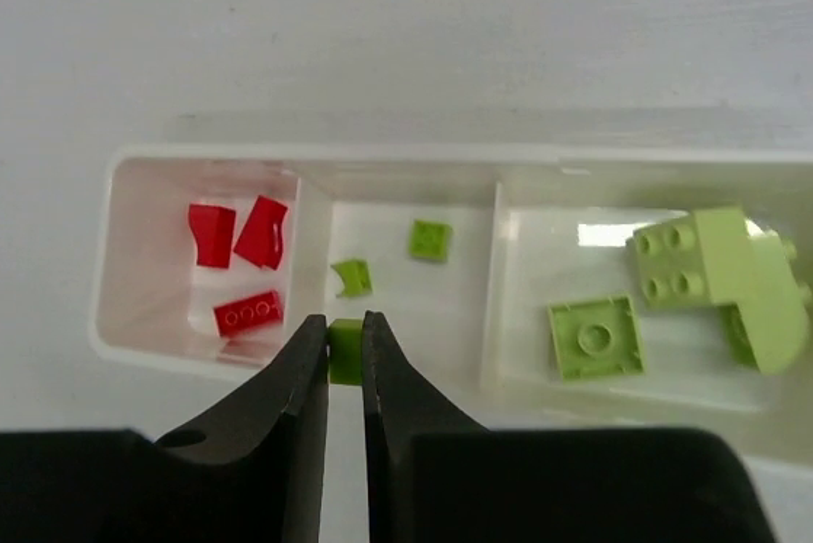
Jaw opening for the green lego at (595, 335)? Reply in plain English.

To grasp the green lego at (595, 335), the gripper must open about 31mm.

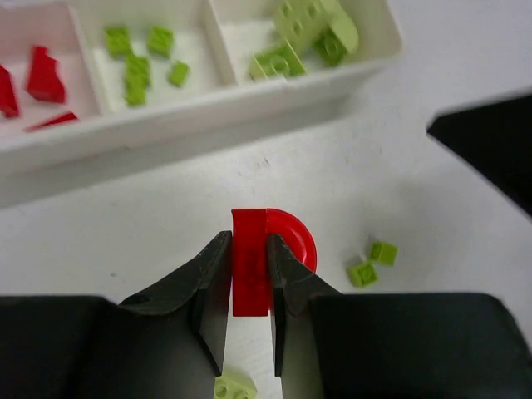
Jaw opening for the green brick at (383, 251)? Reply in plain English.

To grasp the green brick at (383, 251), the gripper must open about 20mm.

